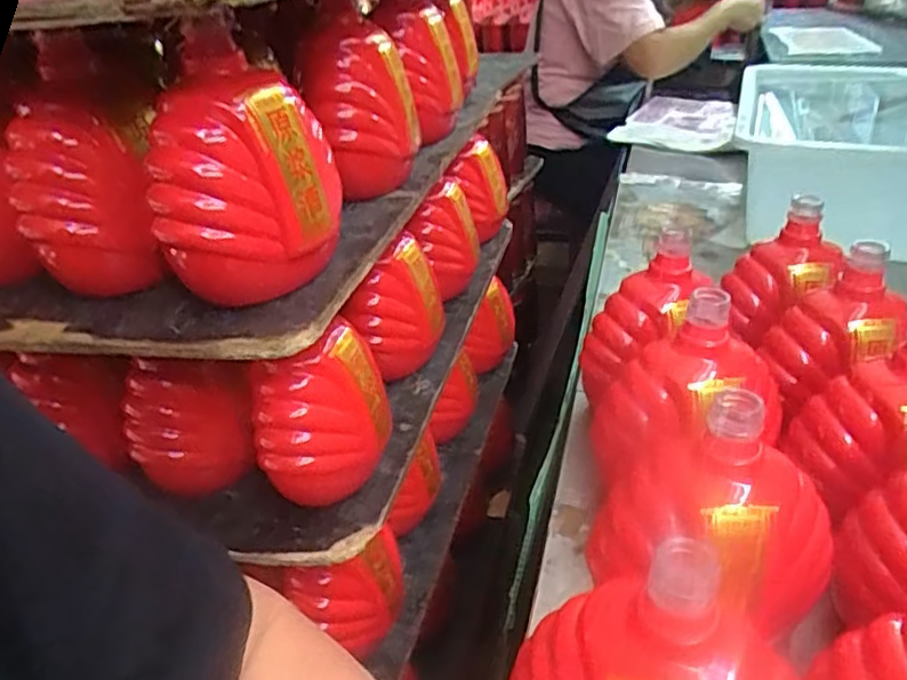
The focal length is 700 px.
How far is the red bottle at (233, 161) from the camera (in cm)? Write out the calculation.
Opposite edges: (215, 17), (263, 302)
Physical span ≈ 16.9 cm
Span in the image = sqrt((263 - 215)^2 + (302 - 17)^2) = 289 px
Distance from the camera = focal length * physical span / span in the image = 700 * 16.9 / 289 = 40.9 cm
